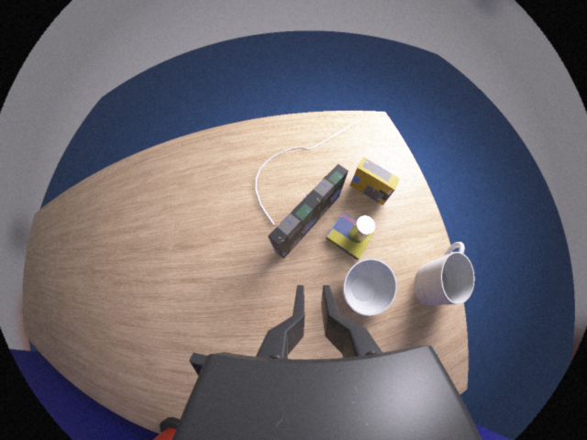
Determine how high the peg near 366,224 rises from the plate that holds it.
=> 5 centimetres
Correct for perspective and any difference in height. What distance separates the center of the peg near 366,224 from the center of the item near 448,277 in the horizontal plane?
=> 17 centimetres
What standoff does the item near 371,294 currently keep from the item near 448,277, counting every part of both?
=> 6 centimetres
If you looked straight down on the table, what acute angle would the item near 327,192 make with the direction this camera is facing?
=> 45°
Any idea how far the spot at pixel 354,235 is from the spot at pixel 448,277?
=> 21 centimetres
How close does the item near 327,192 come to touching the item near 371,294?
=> 9 centimetres
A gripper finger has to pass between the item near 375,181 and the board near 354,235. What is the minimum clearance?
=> 6 centimetres
